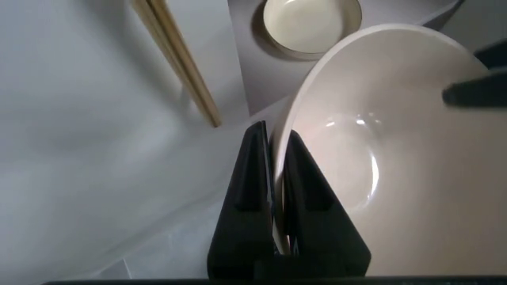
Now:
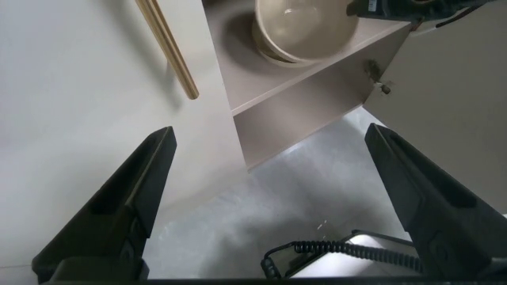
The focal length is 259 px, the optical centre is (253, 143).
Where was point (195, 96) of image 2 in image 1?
[216, 125]
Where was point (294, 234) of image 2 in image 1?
hidden
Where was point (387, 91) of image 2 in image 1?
hidden
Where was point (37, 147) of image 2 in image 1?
[30, 189]
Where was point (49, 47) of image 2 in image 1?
[28, 86]
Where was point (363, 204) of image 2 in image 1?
hidden
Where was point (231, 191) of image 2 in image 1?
hidden
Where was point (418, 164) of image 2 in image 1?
on the gripper
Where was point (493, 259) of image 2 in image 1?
on the gripper
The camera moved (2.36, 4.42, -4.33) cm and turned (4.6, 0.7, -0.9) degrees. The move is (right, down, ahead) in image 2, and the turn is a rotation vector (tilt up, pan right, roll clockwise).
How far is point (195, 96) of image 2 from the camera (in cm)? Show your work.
In image 1: (216, 125)
Lens distortion: small
With the camera's turn undone = (216, 125) rotated by (-4.6, -0.7, 0.9) degrees = (213, 145)
Disparity in y = 145 - 96 = 49 px
Pixels from centre = 145 - 143 = 2 px
Depth = (focal length * move down - pixels from centre * move ahead) / disparity = (259 * 4.42 - 2 * (-4.33)) / 49 = (1144.78 - (-8.66)) / 49 = 1153.44 / 49 = 23.5 cm
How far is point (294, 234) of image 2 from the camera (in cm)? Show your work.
In image 1: hidden, so can't triangulate
Estimated depth ≈ 74.5 cm
